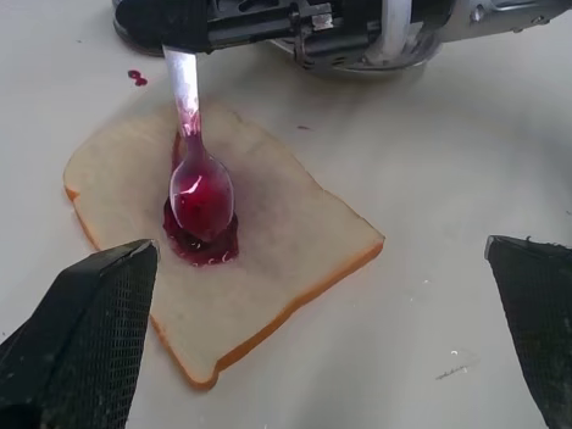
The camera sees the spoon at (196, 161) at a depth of 200 mm.
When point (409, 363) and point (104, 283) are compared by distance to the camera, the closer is point (104, 283).
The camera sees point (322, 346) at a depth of 200 mm.
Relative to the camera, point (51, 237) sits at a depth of 214 mm.
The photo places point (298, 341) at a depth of 200 mm.
